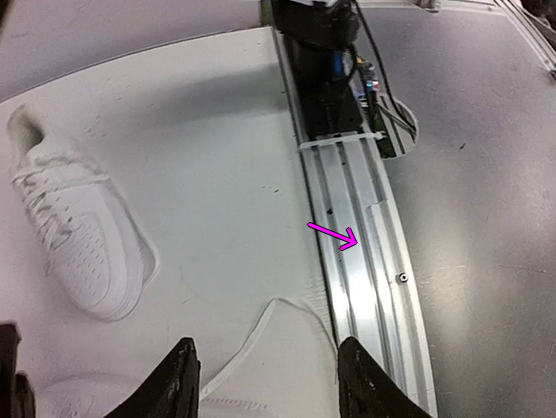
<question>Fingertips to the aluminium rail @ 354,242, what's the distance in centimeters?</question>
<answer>23.6 centimetres.</answer>
